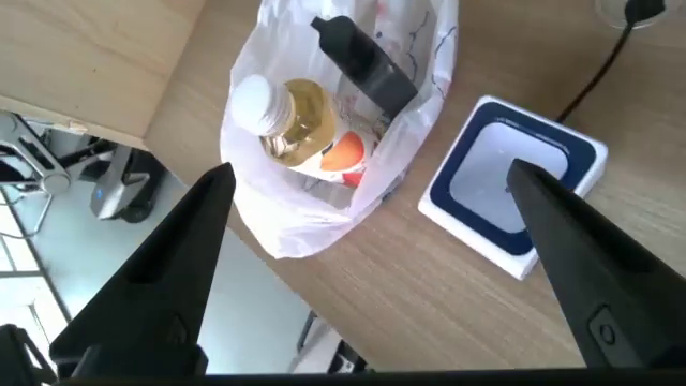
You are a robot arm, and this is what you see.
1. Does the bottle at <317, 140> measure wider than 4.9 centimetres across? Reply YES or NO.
YES.
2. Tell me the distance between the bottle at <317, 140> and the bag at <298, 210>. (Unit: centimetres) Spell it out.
Eight centimetres.
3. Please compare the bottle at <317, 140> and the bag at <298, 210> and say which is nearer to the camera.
The bottle.
